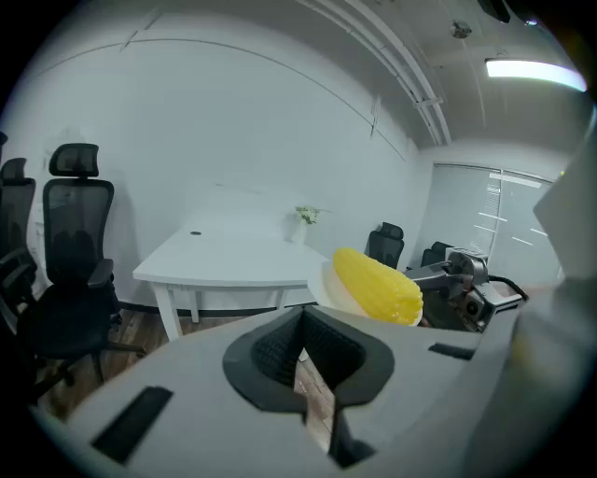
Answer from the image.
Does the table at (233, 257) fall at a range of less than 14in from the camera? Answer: nope
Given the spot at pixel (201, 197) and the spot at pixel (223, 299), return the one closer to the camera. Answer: the spot at pixel (201, 197)
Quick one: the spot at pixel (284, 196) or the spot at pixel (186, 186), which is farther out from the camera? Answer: the spot at pixel (284, 196)
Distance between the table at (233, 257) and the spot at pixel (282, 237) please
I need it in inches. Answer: about 23.2in
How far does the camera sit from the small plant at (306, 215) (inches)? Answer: about 40.8in
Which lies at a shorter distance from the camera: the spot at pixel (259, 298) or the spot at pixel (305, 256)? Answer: the spot at pixel (305, 256)
